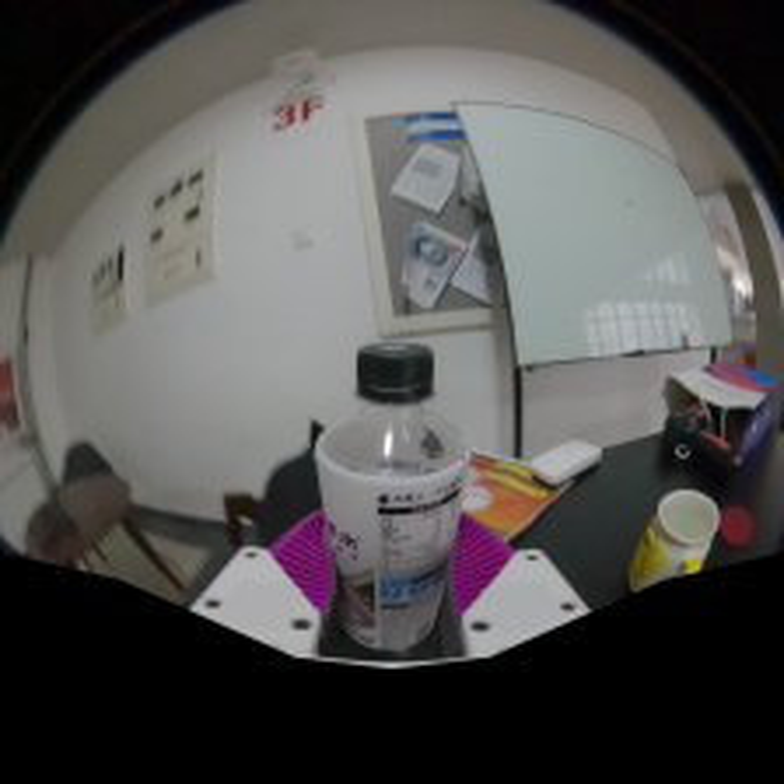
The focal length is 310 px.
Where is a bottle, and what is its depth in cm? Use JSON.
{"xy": [393, 470], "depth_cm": 9.1}
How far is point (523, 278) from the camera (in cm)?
68.4
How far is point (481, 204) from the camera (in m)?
0.97
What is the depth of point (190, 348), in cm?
124.1
